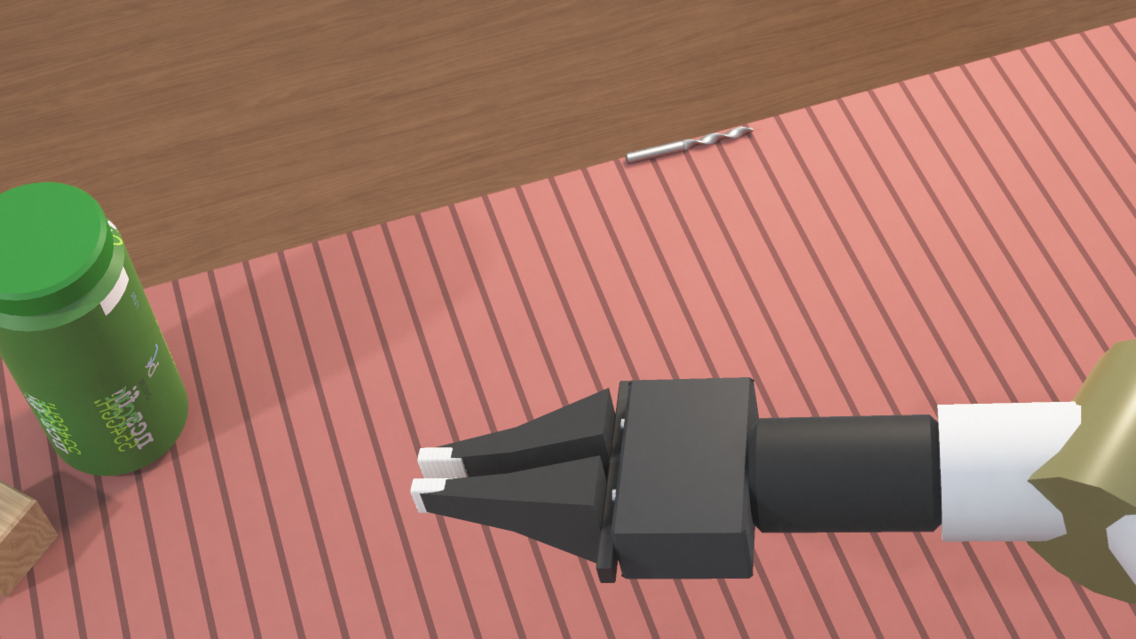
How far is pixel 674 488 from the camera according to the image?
593mm

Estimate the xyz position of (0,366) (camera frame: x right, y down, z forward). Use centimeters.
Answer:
(-28.3, 2.4, 80.5)

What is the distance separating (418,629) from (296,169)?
4.088 feet

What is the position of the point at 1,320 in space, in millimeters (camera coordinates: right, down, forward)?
(-233, 1, 663)

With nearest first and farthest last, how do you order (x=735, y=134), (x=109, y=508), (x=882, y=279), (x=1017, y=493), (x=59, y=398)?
(x=1017, y=493) < (x=59, y=398) < (x=109, y=508) < (x=882, y=279) < (x=735, y=134)

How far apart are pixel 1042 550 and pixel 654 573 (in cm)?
14.2

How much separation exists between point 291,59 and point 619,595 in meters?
1.400

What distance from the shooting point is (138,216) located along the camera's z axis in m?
1.864

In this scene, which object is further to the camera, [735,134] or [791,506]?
[735,134]

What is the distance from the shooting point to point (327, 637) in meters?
0.716

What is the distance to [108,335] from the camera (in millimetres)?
685

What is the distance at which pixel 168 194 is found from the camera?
6.169 ft

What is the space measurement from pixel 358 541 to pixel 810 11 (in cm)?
142.1

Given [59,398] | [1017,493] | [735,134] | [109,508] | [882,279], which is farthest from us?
[735,134]

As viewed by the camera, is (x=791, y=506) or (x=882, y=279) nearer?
(x=791, y=506)

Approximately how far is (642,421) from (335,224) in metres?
1.272

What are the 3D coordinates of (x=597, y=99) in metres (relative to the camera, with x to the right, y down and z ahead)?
(0.036, -0.264, 1.944)

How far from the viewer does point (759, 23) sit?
2.008 metres

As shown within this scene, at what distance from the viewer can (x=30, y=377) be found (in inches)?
27.33

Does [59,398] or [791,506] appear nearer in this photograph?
[791,506]

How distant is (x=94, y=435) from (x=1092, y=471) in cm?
43.3

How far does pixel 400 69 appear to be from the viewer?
1.983 metres

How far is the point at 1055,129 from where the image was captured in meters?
0.871
